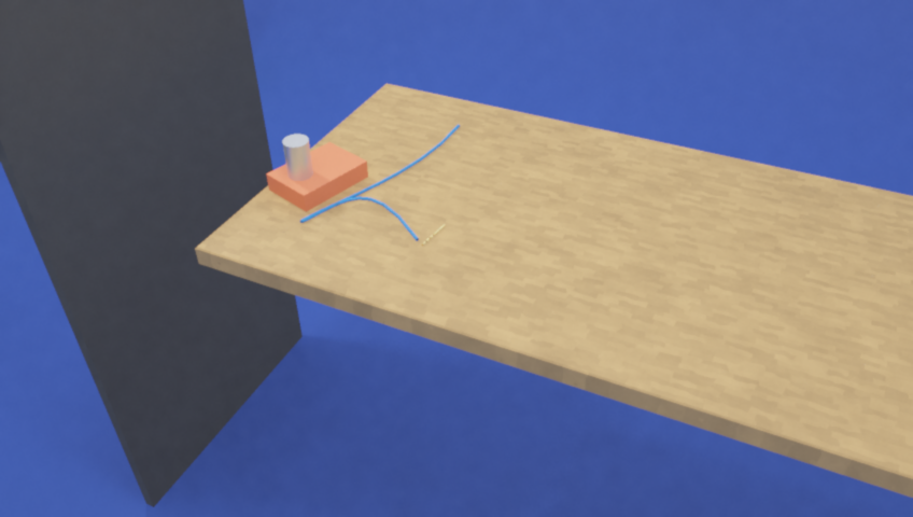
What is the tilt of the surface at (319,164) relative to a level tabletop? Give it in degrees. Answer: 1°
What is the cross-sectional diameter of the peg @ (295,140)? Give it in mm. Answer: 36 mm
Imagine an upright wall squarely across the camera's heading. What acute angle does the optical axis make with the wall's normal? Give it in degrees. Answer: 39°
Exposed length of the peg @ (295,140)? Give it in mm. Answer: 56 mm
